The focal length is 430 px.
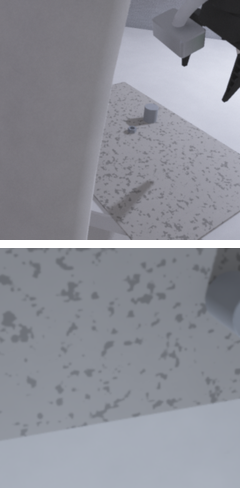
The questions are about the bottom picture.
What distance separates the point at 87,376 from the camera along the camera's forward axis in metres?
0.202

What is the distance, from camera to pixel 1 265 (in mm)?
169

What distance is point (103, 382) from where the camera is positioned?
0.205m

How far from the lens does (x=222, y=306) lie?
0.183 meters

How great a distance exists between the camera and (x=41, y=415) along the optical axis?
20.5 cm

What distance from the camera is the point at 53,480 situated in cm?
22.7

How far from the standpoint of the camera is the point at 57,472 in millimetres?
225

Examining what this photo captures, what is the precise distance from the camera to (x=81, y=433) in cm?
21.8
